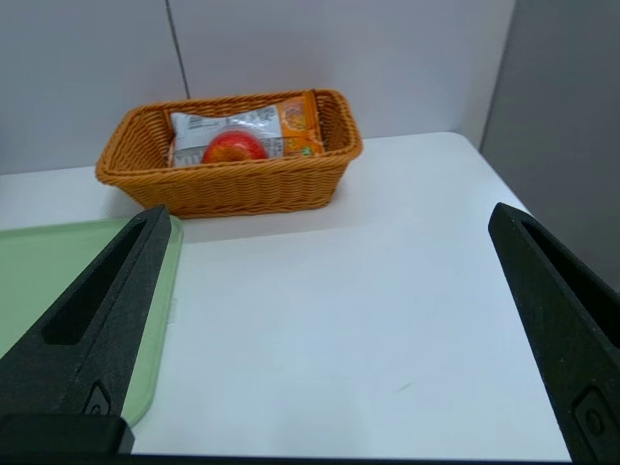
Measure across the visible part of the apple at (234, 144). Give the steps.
Real size ≈ 6.2 cm
Edge pixels: (207, 147), (261, 143)
Apparent size = sqrt((261 - 207)^2 + (147 - 143)^2) = 54 px
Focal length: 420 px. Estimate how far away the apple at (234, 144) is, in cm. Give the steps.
Distance = focal length * real size / apparent size = 420 * 6.2 / 54 = 48.2 cm
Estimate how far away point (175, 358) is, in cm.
36.0
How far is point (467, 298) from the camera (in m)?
0.391
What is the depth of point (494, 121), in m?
0.706
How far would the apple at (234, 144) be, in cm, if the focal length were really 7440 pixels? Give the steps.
Distance = focal length * real size / apparent size = 7440 * 6.2 / 54 = 854.2 cm
